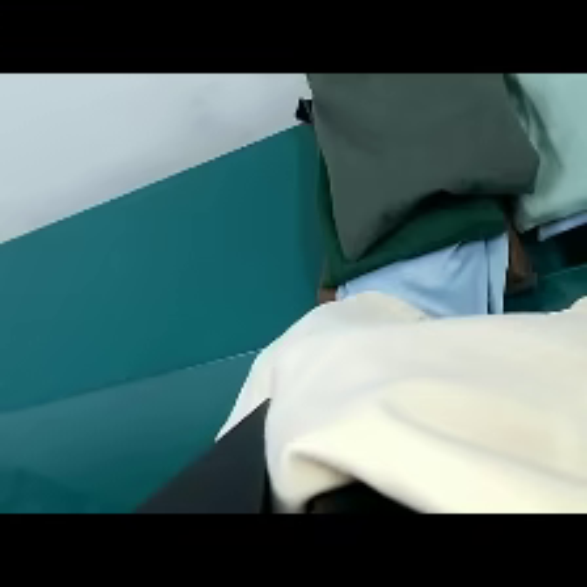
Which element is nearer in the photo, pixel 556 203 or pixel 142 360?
pixel 556 203

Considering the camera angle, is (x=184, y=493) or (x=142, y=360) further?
(x=142, y=360)

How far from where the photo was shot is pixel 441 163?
0.515 meters

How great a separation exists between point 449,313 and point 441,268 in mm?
40

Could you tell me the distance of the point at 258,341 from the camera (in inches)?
24.35

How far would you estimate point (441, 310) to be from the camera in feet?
1.637

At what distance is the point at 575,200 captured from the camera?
1.617 feet

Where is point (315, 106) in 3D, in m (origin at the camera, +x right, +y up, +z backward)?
(0.061, 0.221, -0.602)

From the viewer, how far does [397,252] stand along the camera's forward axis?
0.522m

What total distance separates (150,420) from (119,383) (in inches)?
2.64

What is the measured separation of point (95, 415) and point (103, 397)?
23 mm

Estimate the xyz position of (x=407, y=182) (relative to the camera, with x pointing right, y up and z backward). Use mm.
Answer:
(134, 126, -526)

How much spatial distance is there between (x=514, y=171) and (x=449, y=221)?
0.063 meters

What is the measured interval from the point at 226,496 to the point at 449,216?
0.455 metres

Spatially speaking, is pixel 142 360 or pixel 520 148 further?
pixel 142 360

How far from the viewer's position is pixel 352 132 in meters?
0.568

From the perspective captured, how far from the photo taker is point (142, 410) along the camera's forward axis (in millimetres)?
681

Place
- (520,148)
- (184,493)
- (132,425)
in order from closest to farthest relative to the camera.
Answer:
1. (184,493)
2. (520,148)
3. (132,425)

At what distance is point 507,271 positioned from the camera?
50.5 centimetres

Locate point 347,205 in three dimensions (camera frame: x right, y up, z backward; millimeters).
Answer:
(84, 110, -546)

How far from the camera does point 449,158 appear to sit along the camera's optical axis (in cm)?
51.3

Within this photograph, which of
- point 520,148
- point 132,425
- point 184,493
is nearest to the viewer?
point 184,493

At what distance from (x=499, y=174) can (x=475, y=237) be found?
0.054 m
